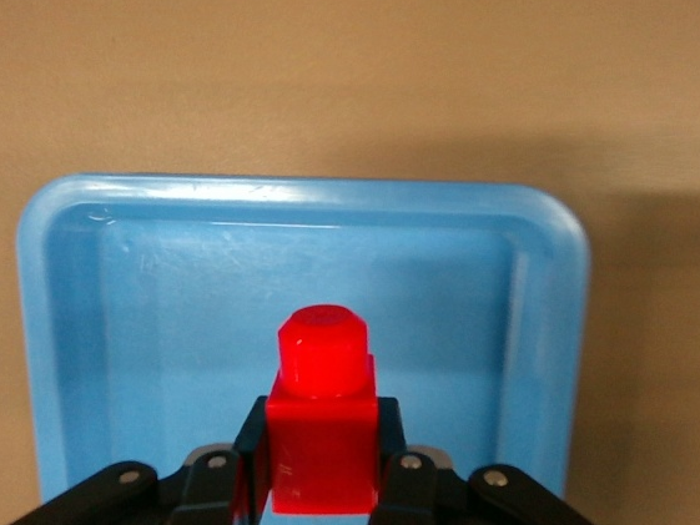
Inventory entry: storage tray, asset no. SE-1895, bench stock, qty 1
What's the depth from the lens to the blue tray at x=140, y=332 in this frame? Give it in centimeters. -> 26.0 cm
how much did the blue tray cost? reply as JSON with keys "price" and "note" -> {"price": null, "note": "can't tell the price from a photo"}
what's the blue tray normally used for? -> It's normally used for holding or carrying small items.
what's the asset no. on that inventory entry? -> The asset number is SE-1895.
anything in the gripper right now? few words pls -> A red block, between the fingers.
